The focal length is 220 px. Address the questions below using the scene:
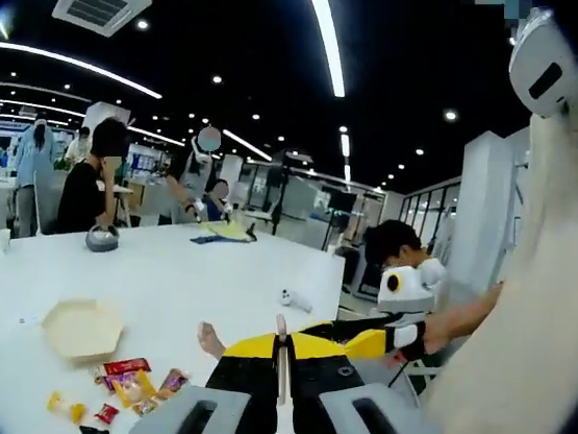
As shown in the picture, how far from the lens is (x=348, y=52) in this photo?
187.9 centimetres

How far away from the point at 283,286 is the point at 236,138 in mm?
5110

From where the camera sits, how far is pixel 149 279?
62.2 cm

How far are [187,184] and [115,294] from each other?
128.3 centimetres

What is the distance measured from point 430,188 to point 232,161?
514.1 centimetres

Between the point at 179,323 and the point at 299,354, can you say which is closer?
the point at 299,354

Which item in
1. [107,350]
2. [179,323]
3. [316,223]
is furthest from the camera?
[316,223]

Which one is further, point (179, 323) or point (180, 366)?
point (179, 323)

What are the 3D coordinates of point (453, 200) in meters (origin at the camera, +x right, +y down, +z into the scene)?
(3.350, -0.386, 3.571)

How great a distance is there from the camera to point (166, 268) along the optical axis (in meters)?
0.746

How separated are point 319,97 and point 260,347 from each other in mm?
3604

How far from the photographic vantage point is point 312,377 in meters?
0.062

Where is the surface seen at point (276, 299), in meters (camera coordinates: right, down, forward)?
(-0.044, 0.304, 0.771)

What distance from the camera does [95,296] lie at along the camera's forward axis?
40.1cm

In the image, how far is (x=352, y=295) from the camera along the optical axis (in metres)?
2.930

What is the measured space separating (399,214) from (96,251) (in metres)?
6.033

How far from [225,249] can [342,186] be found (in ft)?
15.347

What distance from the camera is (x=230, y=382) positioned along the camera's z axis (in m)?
0.057

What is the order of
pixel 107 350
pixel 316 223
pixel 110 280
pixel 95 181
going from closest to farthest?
pixel 107 350, pixel 110 280, pixel 95 181, pixel 316 223

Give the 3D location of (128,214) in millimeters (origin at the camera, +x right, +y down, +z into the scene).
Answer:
(-2477, -81, 2770)

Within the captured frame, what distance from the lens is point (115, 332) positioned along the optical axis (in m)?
0.310

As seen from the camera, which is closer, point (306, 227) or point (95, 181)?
point (95, 181)

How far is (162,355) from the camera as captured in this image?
33.9cm
